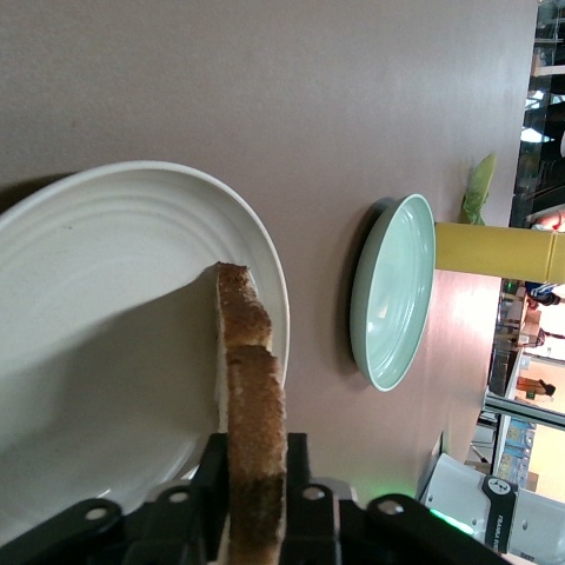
> Right or left: which way to slide the gripper toward the blue plate near (392, 288)? Reply in plain English.
Horizontally, the blue plate near (392, 288) is offset from the gripper to the right.
> The blue plate near (392, 288) is how far from the camera in cm? Reply in plain English.
The image puts the blue plate near (392, 288) at a depth of 50.6 centimeters.
> Find how much the blue plate near (392, 288) is above or below the end effector axis, per the wrist camera. I need it in cm. Reply in plain English.
In end-effector coordinates, the vertical delta from the gripper's pointing axis to the blue plate near (392, 288) is 3.0 centimeters up.
